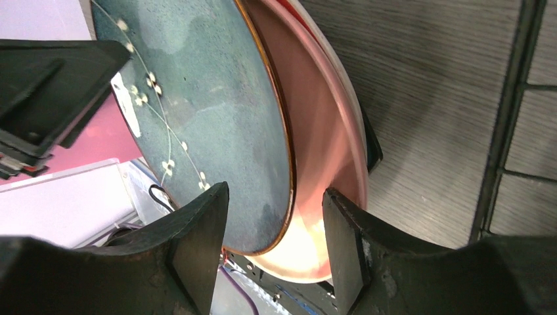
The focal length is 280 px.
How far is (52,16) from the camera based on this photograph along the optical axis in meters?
0.40

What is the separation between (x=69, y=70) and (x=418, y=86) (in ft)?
0.62

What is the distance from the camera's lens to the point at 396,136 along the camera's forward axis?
0.543 ft

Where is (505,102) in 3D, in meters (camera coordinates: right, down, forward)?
(0.100, -0.025, 0.124)

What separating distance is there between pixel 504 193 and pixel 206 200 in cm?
14.6

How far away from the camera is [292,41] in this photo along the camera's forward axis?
0.12m

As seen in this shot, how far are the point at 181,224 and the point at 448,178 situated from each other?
5.61 inches

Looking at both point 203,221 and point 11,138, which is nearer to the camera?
point 203,221

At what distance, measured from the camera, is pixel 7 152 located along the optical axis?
0.446 ft

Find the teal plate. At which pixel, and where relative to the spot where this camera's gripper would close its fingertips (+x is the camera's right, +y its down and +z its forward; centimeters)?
[210, 98], offset (-4.0, -5.4, 2.6)

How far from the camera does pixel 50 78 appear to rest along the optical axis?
5.99 inches

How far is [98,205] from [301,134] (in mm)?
624

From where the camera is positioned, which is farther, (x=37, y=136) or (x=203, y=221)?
(x=37, y=136)

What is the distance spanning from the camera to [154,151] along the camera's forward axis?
0.852 feet

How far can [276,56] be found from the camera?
0.13 meters

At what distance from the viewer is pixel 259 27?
12.2 centimetres

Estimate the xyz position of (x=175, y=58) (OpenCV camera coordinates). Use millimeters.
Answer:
(-68, -65, 185)

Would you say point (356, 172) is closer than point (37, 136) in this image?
Yes
